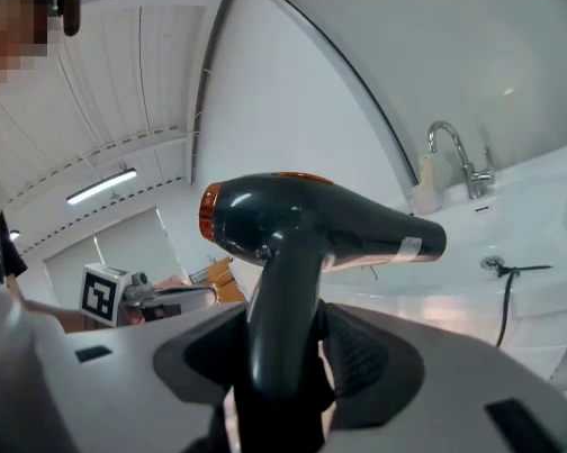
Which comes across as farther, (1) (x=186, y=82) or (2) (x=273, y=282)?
(1) (x=186, y=82)

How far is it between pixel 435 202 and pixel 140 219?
4825mm

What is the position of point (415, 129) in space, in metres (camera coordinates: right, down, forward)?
(0.555, -0.399, 0.543)

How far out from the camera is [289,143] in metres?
0.973

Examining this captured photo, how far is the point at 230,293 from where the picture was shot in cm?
210.5

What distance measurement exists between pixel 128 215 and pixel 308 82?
4.399 metres

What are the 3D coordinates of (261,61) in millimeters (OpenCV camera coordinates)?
(-144, -1089, 838)

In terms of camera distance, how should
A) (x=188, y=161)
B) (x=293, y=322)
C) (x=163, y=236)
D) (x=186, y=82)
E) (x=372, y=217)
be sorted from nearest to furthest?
(x=293, y=322), (x=372, y=217), (x=186, y=82), (x=188, y=161), (x=163, y=236)

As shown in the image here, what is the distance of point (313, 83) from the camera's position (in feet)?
2.215

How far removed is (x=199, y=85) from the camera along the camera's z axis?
1.526 meters

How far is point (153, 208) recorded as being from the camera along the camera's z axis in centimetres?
345.6

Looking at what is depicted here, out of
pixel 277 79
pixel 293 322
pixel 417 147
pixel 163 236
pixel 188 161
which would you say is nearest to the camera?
pixel 293 322

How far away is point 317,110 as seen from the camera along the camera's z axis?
73.1cm

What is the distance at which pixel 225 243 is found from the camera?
5.06 inches

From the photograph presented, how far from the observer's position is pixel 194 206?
3.783 meters

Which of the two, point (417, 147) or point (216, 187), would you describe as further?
point (417, 147)

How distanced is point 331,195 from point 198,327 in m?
0.116

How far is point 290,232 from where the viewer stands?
0.114 m

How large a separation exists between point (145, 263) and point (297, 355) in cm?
461.6

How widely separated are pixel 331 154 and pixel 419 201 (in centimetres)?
46.1

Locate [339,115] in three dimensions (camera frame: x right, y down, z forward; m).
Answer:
(0.252, -0.500, 0.660)

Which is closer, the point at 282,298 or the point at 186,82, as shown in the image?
the point at 282,298

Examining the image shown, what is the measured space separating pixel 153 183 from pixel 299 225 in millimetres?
4404
